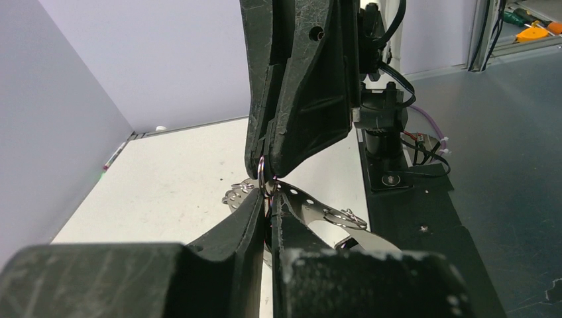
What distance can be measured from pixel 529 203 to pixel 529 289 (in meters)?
0.136

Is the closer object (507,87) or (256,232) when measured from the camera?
(256,232)

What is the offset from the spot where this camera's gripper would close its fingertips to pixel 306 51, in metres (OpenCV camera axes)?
(0.019, -0.075, 0.001)

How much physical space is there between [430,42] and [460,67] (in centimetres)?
10.3

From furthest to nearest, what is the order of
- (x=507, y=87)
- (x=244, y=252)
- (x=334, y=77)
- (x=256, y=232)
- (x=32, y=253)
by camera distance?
(x=507, y=87)
(x=334, y=77)
(x=256, y=232)
(x=244, y=252)
(x=32, y=253)

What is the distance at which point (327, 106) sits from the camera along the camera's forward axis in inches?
6.65

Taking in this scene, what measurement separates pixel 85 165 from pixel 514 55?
3.799 feet

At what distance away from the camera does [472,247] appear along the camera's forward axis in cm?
38.4

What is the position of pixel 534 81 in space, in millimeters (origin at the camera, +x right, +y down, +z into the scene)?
(539, -171, 599)

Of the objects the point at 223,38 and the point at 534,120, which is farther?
the point at 223,38

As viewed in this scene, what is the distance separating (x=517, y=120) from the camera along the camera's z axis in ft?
1.752

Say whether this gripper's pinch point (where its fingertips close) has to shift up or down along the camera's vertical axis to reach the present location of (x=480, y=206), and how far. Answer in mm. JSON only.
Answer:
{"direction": "down", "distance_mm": 49}

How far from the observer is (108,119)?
35.37 inches

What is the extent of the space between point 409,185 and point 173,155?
59.2cm

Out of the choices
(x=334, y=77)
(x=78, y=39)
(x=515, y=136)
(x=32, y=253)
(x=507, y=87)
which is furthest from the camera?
(x=78, y=39)

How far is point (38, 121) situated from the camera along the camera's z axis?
691 millimetres

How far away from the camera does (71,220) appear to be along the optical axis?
0.693m

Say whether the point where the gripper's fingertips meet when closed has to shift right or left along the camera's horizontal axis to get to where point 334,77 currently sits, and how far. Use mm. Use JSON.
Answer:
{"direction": "right", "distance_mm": 38}

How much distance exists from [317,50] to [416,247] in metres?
0.359

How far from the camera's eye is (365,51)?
0.288 meters

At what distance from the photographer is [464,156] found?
505 mm

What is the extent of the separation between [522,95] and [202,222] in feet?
2.283

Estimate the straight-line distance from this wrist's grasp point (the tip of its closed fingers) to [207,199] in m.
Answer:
0.489

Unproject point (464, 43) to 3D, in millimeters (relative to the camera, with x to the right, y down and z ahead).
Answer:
(448, -289, 687)

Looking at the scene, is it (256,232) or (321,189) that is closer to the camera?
(256,232)

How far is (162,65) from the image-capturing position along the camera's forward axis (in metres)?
0.820

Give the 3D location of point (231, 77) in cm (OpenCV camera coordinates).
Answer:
(-13.7, -24.3, 82.2)
